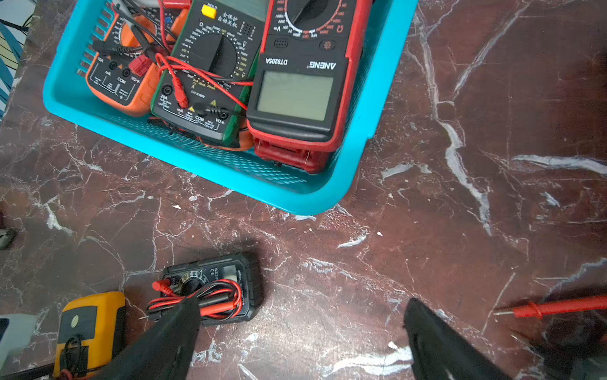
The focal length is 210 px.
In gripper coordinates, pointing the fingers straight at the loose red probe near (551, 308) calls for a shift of 8.3 inches right and 3.0 inches down.
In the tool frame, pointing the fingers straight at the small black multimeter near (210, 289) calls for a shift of 3.7 inches left and 4.1 inches down.
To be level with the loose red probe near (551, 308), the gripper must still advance 2.2 inches.
